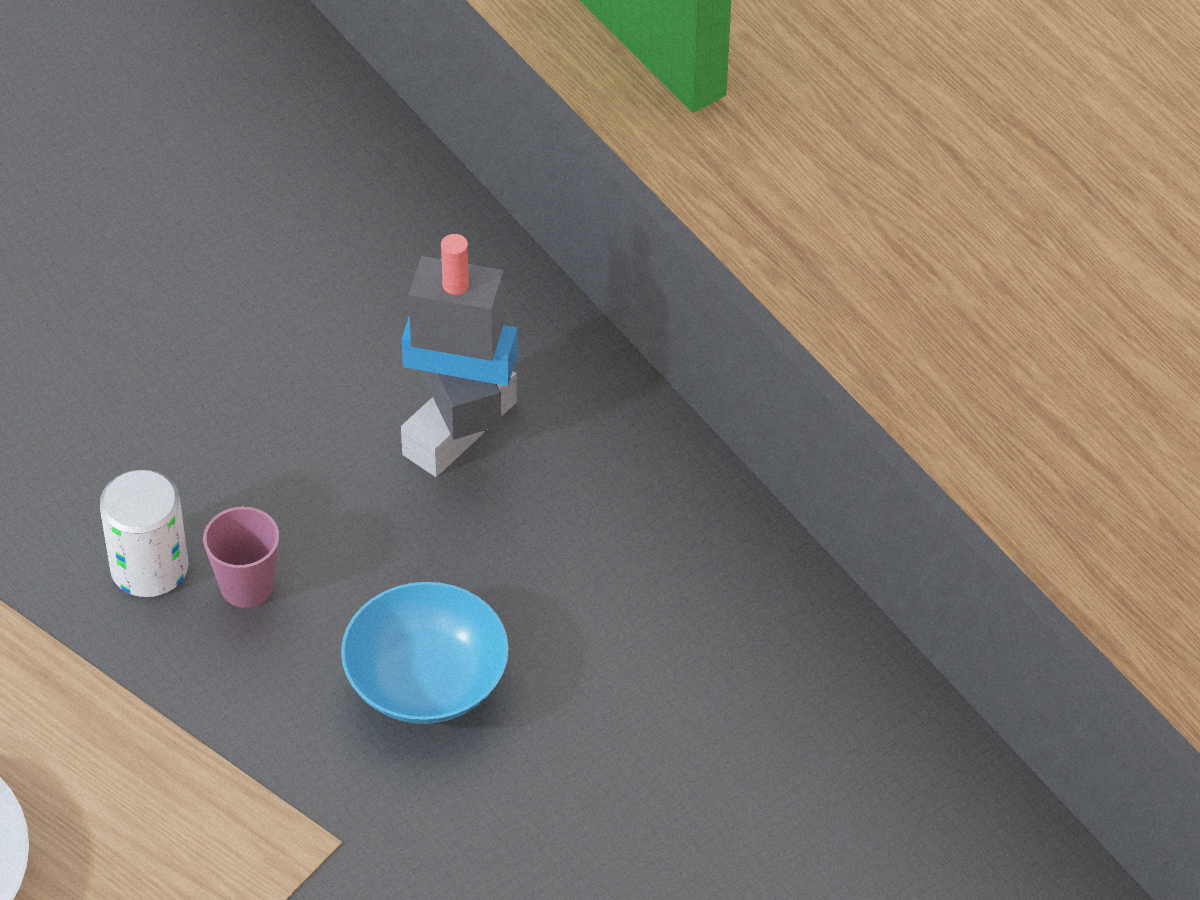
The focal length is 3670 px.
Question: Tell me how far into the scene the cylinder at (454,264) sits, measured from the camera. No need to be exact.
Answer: Approximately 11 ft.

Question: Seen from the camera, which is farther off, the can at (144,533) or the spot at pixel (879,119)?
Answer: The spot at pixel (879,119).

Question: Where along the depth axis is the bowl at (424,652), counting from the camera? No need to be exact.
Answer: Approximately 11 ft.

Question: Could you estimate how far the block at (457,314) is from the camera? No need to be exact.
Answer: Approximately 11 ft.

